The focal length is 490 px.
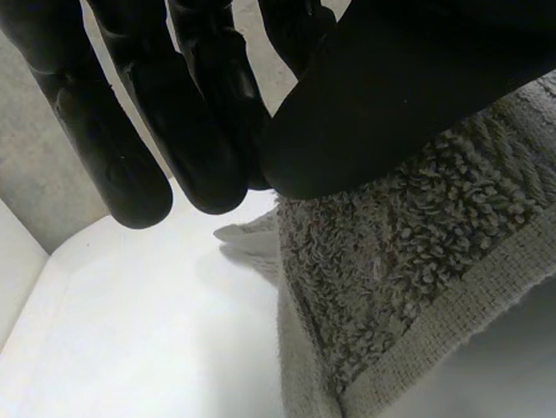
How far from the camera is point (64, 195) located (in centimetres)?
66.2

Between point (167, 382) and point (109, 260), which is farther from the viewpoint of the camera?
point (109, 260)

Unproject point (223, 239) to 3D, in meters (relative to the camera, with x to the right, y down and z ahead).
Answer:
(-0.046, 0.026, 0.410)

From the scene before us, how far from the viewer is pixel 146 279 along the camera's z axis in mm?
425

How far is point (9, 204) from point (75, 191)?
88 mm

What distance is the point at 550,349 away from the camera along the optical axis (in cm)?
18.5

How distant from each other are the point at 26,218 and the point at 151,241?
266 mm

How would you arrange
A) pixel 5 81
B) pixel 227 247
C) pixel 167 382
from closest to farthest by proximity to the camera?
pixel 167 382 < pixel 227 247 < pixel 5 81

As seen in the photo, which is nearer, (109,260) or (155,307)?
(155,307)

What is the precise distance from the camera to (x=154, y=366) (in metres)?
0.303

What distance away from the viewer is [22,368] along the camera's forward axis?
0.403m

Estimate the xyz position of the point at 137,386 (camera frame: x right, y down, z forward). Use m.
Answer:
(-0.087, 0.110, 0.294)

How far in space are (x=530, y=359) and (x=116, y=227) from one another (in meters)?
0.518

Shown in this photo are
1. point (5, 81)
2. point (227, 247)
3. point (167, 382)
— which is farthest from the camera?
point (5, 81)

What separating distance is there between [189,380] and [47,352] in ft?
0.645

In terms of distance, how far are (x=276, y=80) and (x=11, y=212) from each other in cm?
39.8

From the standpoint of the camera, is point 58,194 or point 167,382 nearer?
point 167,382

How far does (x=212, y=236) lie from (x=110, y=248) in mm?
177

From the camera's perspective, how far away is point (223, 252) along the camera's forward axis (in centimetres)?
39.4

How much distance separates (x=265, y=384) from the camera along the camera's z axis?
24.1cm

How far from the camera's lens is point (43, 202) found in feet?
2.164

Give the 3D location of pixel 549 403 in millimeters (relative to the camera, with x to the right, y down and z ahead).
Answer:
(95, 68, 168)

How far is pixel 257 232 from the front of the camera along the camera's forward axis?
38.1 centimetres
